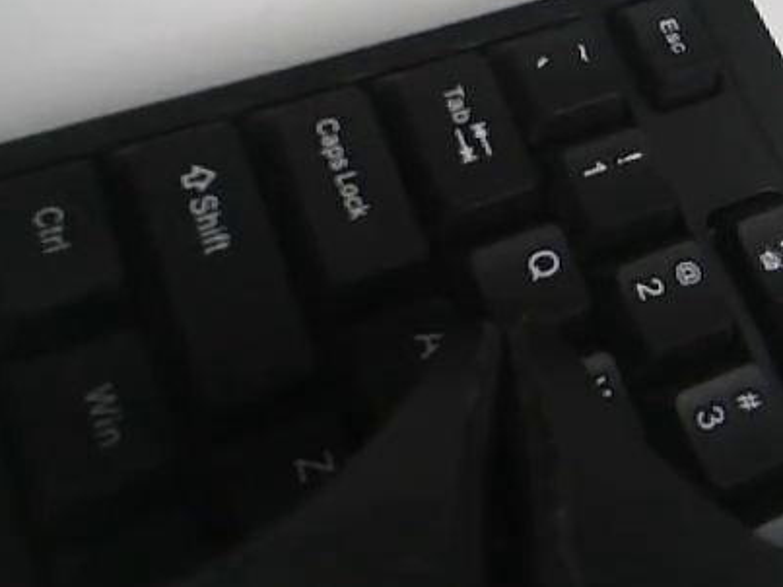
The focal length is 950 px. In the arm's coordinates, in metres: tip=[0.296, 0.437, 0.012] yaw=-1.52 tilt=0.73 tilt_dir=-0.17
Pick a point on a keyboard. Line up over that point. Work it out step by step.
Keyboard: pixel (152, 315)
Spot straight below the gripper: (463, 451)
Error right in the picture ≈ -0.044 m
Error up in the picture ≈ 0.015 m
Picture right, in the arm's axes = (cos(yaw), sin(yaw)) = (cos(-1.52), sin(-1.52)) = (0.051, -0.999)
Picture up, in the arm's axes = (-sin(yaw), cos(yaw)) = (0.999, 0.051)
Move = error right × picture right + error up × picture up = -0.044 × (0.051, -0.999) + 0.015 × (0.999, 0.051) = (0.013, 0.045) m
Goal = tip + move = (0.296, 0.437) + (0.013, 0.045) = (0.309, 0.482) m
Length of the move = √(0.013² + 0.045²) = 0.047 m
Lined up to begin with (within 0.02 m)? 0.047 ≥ 0.02, so no
